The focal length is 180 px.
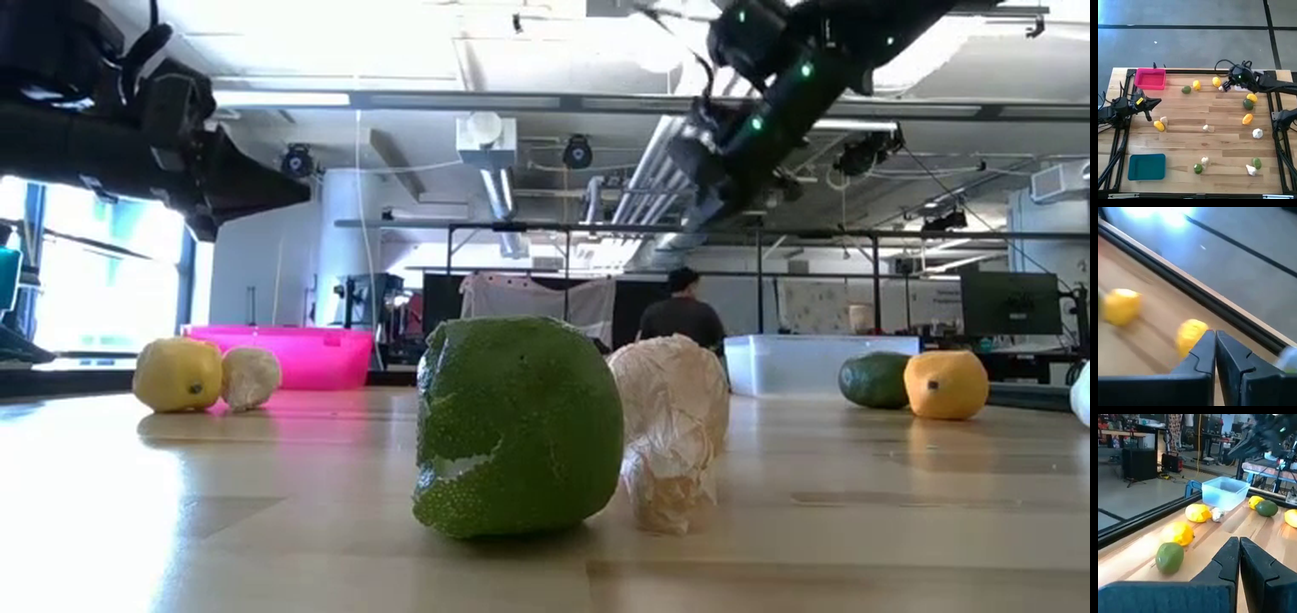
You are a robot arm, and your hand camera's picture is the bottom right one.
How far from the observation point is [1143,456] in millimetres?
3608

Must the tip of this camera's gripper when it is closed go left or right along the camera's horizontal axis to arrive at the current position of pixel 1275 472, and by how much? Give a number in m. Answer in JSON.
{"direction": "right", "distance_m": 0.716}

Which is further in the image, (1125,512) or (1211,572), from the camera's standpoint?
(1125,512)

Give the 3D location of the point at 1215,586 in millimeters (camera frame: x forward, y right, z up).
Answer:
(34, 4, -14)

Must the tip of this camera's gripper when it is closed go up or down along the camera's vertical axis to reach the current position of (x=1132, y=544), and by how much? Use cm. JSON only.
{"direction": "down", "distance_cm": 4.3}

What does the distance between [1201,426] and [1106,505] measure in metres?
3.829

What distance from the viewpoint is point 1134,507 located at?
257.5cm

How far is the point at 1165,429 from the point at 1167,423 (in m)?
0.178

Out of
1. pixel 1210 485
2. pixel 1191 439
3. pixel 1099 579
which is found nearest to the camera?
pixel 1099 579

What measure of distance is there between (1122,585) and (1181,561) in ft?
0.956

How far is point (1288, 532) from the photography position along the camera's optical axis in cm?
48.4

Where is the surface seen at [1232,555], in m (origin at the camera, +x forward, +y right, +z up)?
(0.076, 0.015, -0.018)

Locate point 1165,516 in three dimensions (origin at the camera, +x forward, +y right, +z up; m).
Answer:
(0.510, -0.085, -0.007)

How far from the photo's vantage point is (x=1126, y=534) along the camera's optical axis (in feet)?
1.355

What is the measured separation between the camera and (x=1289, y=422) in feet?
1.278

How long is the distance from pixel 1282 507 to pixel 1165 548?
53.8 centimetres

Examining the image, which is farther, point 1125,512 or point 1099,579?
point 1125,512

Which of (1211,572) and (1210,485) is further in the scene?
(1210,485)

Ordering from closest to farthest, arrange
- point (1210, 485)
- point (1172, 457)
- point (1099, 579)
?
point (1099, 579) → point (1210, 485) → point (1172, 457)

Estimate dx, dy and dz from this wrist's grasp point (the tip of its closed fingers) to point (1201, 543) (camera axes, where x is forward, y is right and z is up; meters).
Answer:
(0.300, -0.016, -0.047)

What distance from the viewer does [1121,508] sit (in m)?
2.505

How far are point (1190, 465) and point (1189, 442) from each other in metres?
0.754

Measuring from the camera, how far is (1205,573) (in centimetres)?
6.2

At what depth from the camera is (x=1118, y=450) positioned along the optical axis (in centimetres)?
365.8

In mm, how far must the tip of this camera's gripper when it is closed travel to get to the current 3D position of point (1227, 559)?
36

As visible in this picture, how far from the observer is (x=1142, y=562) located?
0.338 m

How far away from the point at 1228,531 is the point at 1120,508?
7.565ft
